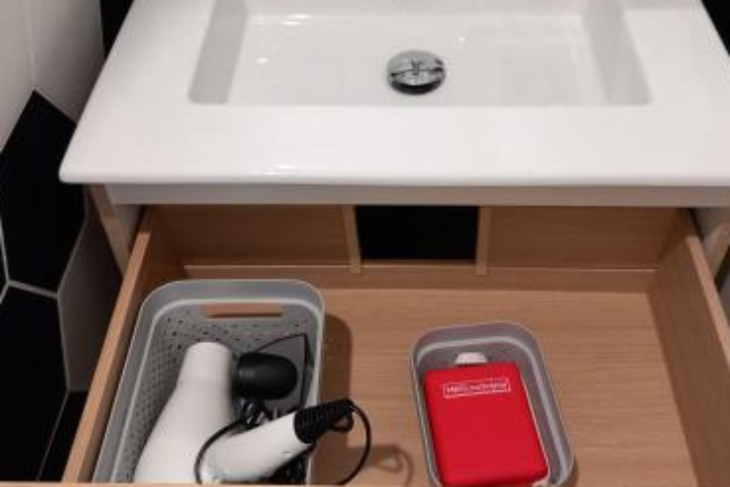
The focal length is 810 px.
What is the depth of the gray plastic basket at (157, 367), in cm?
79.5
